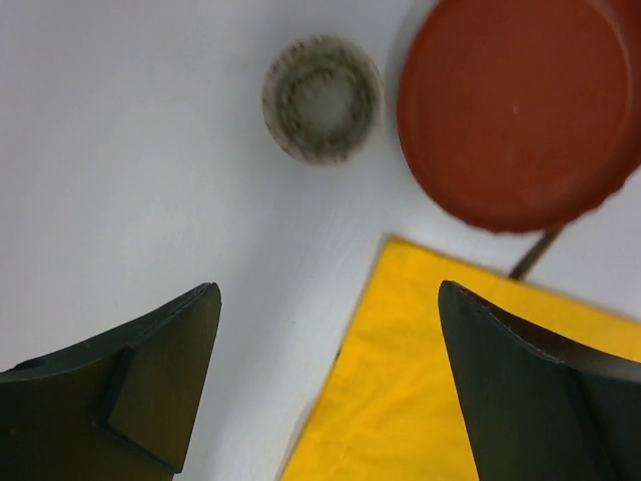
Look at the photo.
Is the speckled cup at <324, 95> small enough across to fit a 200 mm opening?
yes
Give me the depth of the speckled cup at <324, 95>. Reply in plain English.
The z-distance from the camera to the speckled cup at <324, 95> is 0.26 m.
